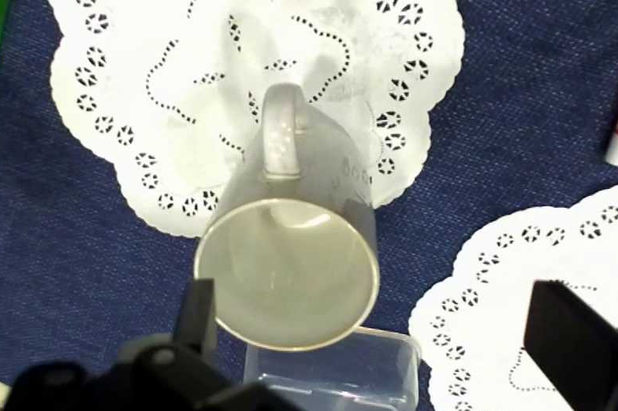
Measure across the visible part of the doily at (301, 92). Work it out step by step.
Real size ≈ 24.0 cm
Edge pixels: (53, 92), (444, 92)
Size in the image = 444 - 53 = 391 px
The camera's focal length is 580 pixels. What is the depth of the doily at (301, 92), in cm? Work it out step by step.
Depth = focal length * real size / size in the image = 580 * 24.0 / 391 = 35.6 cm
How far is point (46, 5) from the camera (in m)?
0.342
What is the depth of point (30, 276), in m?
0.447
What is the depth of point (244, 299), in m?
0.289
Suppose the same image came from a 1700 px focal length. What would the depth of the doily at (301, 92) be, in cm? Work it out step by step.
Depth = focal length * real size / size in the image = 1700 * 24.0 / 391 = 104.3 cm
